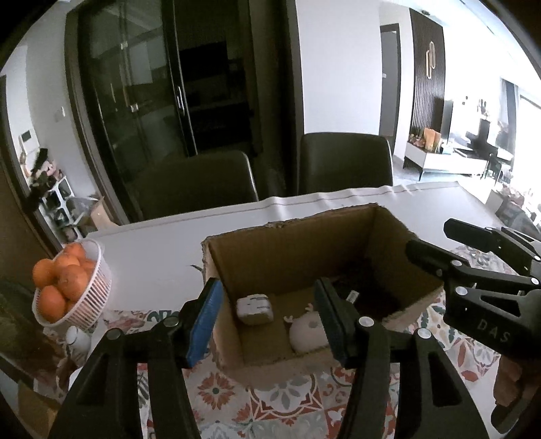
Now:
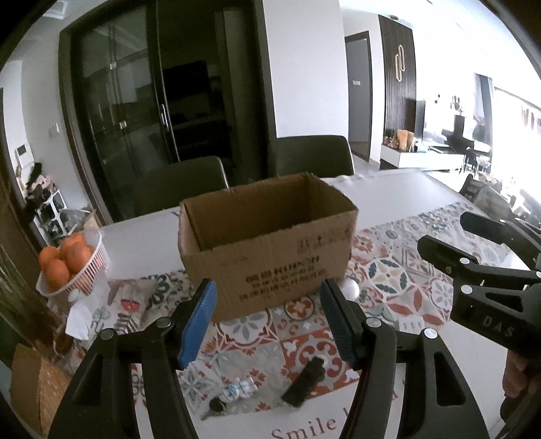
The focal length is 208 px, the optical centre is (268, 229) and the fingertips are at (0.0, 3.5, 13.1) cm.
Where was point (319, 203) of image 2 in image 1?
[382, 238]
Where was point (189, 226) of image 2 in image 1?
[215, 268]
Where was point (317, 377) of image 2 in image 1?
out of view
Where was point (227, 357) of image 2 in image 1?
[263, 427]
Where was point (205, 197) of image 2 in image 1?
[239, 233]
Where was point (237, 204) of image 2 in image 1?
[283, 240]
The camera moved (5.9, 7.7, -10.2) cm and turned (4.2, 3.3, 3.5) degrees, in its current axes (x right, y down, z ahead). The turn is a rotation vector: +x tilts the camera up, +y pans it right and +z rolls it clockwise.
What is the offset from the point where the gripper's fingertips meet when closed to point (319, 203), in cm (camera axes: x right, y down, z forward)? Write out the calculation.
Same point in image 1: (382, 238)
Lens distortion: too large to triangulate
Depth ~ 36.1 cm
Right of the camera ~ 9.2 cm
Down from the camera ~ -4.7 cm
Offset = (right, down, depth) - fingertips = (9.2, -4.7, 36.1) - (0.0, 3.5, 13.1) = (9.2, -8.2, 23.0) cm
Would closing now pinch that exact spot? no
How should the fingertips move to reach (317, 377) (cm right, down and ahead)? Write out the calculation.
Same point in image 1: out of view, so can't triangulate
Depth ~ 20.3 cm
Right of the camera ~ 6.0 cm
Down from the camera ~ 18.2 cm
Offset = (right, down, depth) - fingertips = (6.0, 18.2, 20.3) - (0.0, 3.5, 13.1) = (6.0, 14.7, 7.2) cm
Would closing now pinch that exact spot? no
